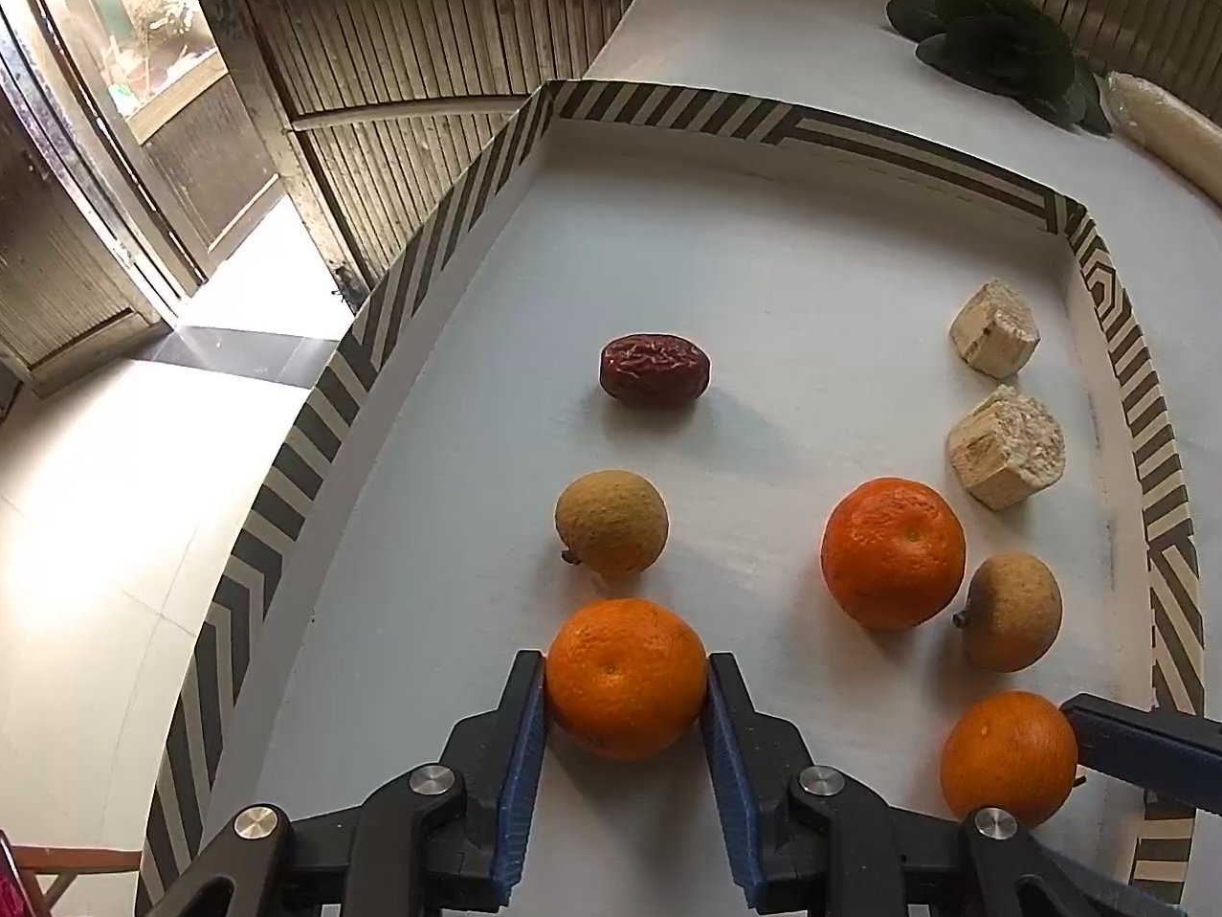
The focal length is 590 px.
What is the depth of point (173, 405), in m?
1.197
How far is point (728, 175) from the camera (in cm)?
19.9
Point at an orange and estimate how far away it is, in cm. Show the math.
Pixel: (626, 669)
Edges: (568, 732), (681, 620)
Size in the image = sqrt((681 - 568)**2 + (732 - 620)**2) = 159 px
Real size ~ 3.0 cm
Depth = focal length * real size / size in the image = 590 * 3.0 / 159 = 11.1 cm
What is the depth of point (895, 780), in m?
0.118
